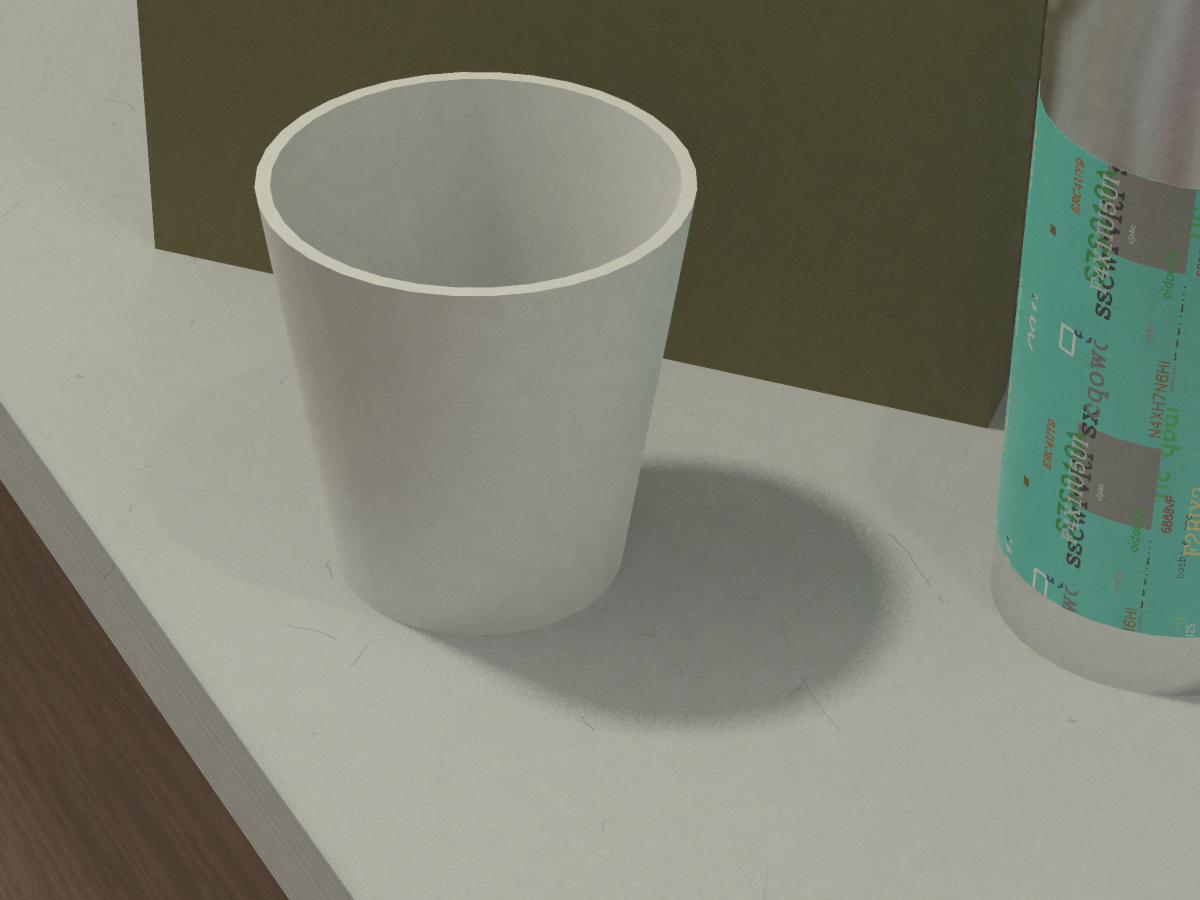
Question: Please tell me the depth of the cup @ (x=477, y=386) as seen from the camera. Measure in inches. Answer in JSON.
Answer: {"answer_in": 25.2}

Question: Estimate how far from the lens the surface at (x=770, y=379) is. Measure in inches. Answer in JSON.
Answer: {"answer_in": 30.1}

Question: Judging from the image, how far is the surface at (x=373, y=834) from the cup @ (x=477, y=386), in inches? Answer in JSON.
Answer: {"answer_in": 3.5}

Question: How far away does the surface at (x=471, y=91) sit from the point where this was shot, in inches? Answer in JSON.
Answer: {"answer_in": 27.3}

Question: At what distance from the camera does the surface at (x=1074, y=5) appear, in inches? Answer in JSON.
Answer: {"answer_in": 24.2}

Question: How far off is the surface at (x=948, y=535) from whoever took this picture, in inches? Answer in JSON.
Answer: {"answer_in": 28.2}

